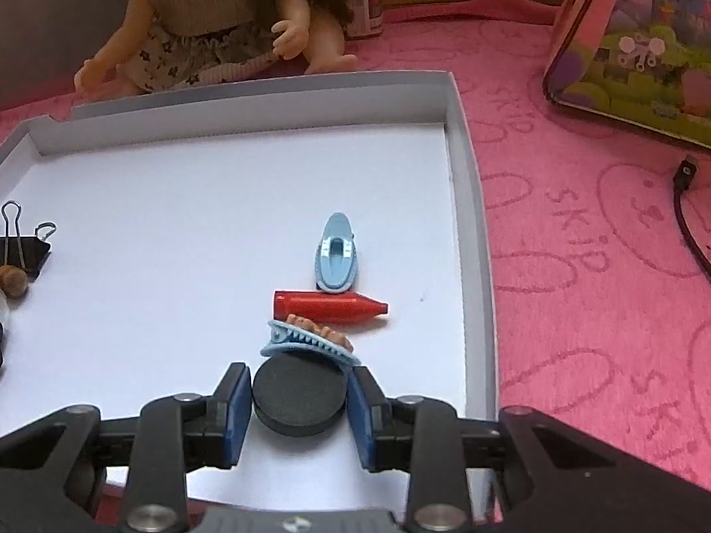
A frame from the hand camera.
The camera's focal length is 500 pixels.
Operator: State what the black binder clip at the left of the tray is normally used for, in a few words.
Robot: Holding sheets of paper together
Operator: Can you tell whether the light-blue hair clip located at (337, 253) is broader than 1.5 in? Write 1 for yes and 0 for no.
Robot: 0
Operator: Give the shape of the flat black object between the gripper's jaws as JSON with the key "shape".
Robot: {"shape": "round"}
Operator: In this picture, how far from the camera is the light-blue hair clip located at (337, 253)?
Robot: 8.3 in
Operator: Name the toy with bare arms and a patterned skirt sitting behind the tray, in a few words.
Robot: A doll
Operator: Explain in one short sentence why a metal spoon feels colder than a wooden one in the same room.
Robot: Metal conducts heat away from your hand faster than wood does.
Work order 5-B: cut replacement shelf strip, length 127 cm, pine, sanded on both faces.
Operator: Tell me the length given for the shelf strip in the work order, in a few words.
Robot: 127 cm
